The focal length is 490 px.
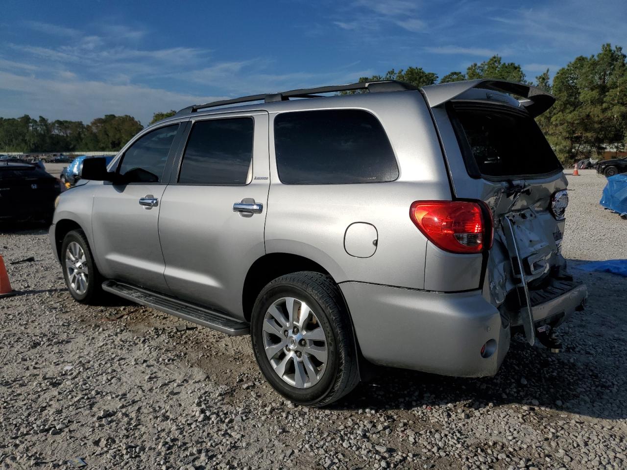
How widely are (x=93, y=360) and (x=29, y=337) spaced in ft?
3.13

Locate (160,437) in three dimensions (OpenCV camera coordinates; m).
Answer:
(-0.88, 1.17, 2.84)

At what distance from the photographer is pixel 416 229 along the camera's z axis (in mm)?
2559

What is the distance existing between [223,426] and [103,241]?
96.9 inches

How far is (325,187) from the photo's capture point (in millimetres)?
2984

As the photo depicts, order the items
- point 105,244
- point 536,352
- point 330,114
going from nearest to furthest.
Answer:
point 330,114, point 536,352, point 105,244

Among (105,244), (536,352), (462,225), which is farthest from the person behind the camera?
(105,244)

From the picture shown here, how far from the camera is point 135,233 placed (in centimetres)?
423

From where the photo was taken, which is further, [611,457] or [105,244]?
[105,244]

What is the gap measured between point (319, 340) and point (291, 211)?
2.66ft

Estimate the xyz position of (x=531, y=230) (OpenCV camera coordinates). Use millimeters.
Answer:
(1416, -27, 3199)

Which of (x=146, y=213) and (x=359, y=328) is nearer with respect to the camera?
(x=359, y=328)

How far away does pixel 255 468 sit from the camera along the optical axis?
2.57 metres

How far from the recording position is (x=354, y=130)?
2.98 metres

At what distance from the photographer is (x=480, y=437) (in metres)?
2.81

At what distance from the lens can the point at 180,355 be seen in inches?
157

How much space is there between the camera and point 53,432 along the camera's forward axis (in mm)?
2895

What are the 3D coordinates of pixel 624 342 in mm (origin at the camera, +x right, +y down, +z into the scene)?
(2596, 901, 4102)

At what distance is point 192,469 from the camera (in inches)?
100

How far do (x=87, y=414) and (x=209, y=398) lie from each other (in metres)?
0.75

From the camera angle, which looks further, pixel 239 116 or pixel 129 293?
pixel 129 293

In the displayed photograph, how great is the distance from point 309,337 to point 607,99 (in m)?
49.5

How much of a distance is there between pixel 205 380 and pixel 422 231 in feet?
6.52
